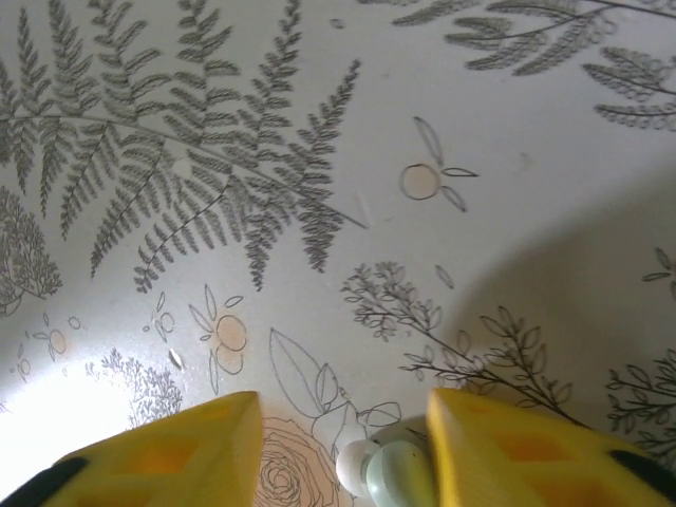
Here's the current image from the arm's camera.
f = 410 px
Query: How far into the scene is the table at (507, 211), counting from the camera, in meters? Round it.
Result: 0.08 meters
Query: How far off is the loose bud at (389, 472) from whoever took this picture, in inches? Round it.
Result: 4 inches
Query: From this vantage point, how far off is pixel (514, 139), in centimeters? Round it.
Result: 8 centimeters
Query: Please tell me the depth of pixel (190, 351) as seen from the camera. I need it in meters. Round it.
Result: 0.12 meters
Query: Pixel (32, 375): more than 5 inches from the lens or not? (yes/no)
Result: yes
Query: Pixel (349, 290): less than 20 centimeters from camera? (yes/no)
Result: yes
